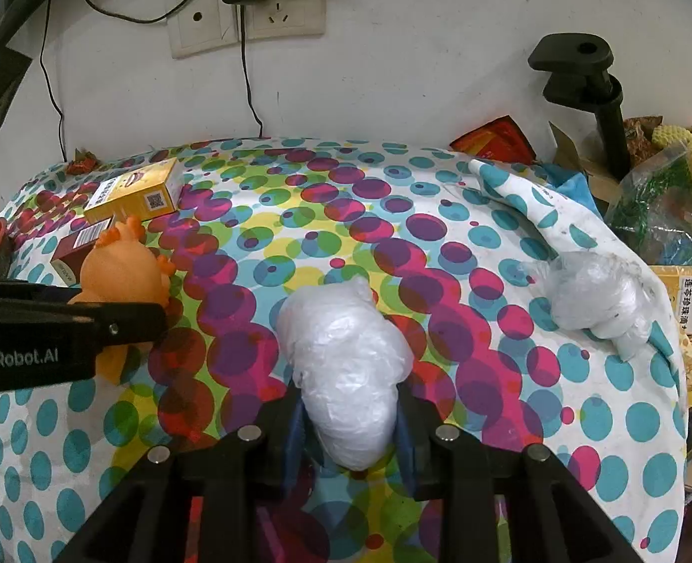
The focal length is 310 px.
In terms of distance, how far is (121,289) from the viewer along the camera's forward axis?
4.59 inches

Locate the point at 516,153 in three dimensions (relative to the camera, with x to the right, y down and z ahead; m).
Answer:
(0.181, -0.137, 0.269)

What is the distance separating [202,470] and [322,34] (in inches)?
12.73

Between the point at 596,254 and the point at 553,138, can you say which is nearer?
the point at 596,254

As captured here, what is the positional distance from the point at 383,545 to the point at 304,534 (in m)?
0.03

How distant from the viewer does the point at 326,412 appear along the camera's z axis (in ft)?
0.28

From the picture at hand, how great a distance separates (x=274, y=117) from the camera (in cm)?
29.1

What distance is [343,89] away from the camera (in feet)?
0.86

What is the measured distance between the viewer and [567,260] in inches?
5.42

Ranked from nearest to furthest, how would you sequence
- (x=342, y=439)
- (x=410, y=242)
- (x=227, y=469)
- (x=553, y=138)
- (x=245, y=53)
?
(x=227, y=469)
(x=342, y=439)
(x=410, y=242)
(x=245, y=53)
(x=553, y=138)

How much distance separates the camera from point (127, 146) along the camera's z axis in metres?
0.32

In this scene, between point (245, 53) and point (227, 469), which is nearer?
point (227, 469)

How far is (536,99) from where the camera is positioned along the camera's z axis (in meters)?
0.23

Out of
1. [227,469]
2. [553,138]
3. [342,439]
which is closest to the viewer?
[227,469]

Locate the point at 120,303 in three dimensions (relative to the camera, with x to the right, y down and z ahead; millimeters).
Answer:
(-98, 9, 107)

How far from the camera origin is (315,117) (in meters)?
0.29

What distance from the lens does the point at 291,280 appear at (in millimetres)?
169

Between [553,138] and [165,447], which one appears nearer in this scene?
[165,447]

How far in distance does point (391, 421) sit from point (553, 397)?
9.3 centimetres

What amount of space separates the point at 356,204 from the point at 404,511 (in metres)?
0.19

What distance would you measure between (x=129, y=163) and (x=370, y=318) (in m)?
0.39

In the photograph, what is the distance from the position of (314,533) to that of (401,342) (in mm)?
80

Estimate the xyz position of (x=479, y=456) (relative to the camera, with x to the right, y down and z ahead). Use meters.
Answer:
(0.034, 0.044, 0.063)
